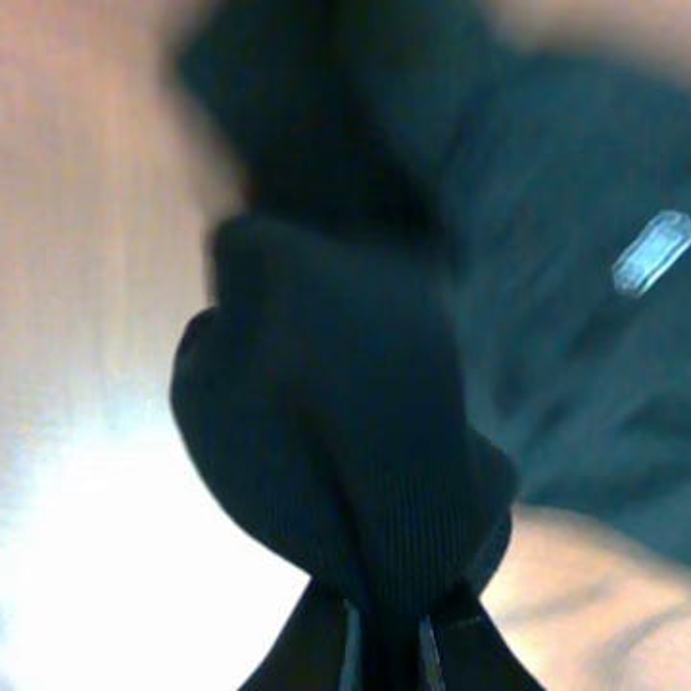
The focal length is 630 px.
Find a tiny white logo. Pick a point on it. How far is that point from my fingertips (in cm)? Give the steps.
Where the fingertips would meet: pixel (382, 567), depth ≈ 9.5 cm
Tiny white logo: pixel (663, 242), depth ≈ 31.0 cm
Forward = object depth - fingertip depth = 31.0 - 9.5 = 21.5 cm
Right of the fingertips ≈ 13.8 cm
Down from the fingertips ≈ -8.5 cm
Distance = sqrt(forward^2 + right^2 + down^2) = sqrt(21.5^2 + 13.8^2 + (-8.5)^2) = 26.9 cm
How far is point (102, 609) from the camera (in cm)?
26.3
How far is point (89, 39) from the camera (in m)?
0.258
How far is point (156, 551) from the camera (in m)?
0.268
